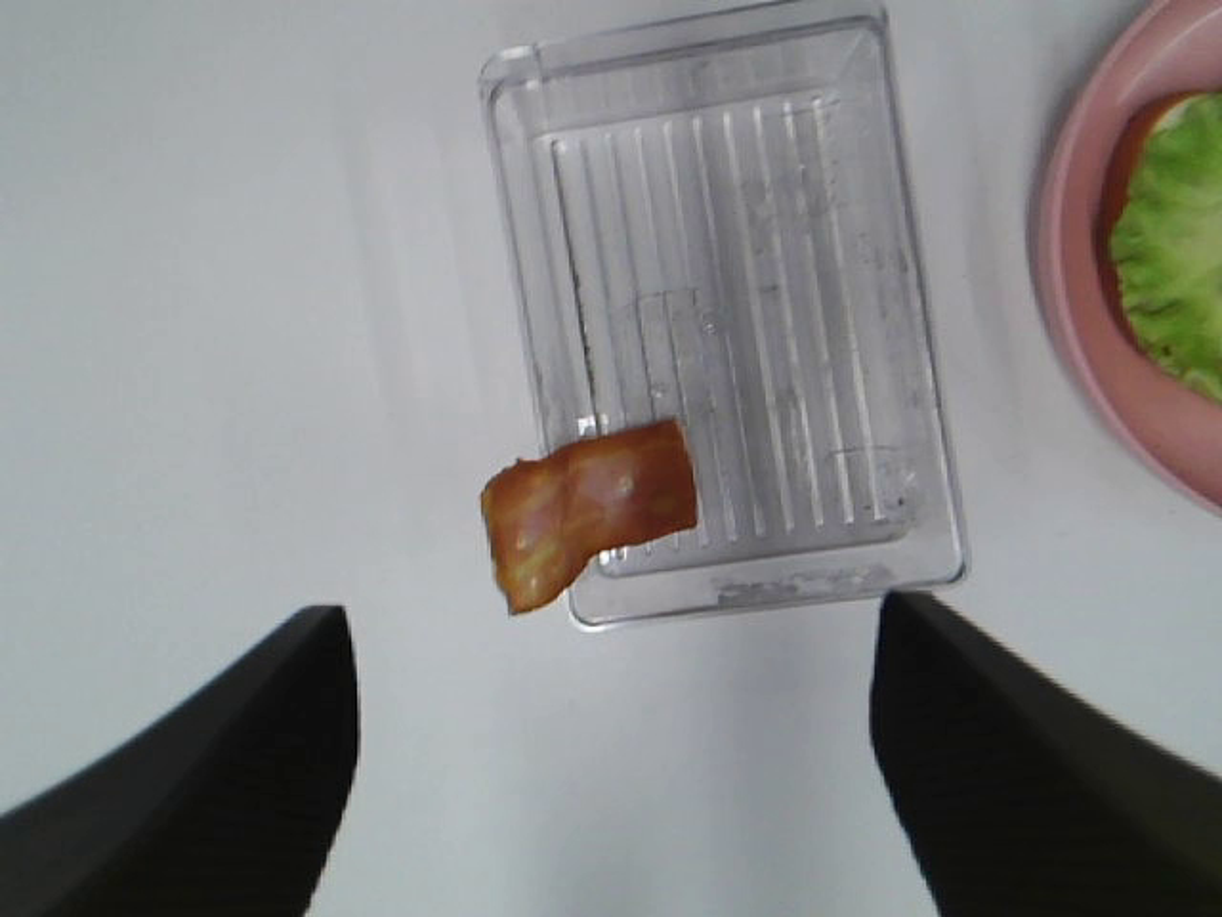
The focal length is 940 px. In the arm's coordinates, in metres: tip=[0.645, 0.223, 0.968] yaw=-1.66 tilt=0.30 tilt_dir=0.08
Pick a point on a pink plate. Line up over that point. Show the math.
Pink plate: pixel (1169, 52)
Spot straight below the gripper: (626, 457)
Offset right in the picture: about 0.188 m
Offset up in the picture: about 0.147 m
Picture right, in the arm's axes = (cos(yaw), sin(yaw)) = (cos(-1.66), sin(-1.66)) = (-0.089, -0.996)
Picture up, in the arm's axes = (-sin(yaw), cos(yaw)) = (0.996, -0.089)
Move = offset right * picture right + offset up * picture up = 0.188 * (-0.089, -0.996) + 0.147 * (0.996, -0.089) = (0.130, -0.200) m
Goal = tip + move = (0.645, 0.223) + (0.130, -0.200) = (0.775, 0.023) m
Length of the move = sqrt(0.130^2 + (-0.200)^2) = 0.239 m
Lined up before the move (within 0.02 m)? 0.239 >= 0.02, so no
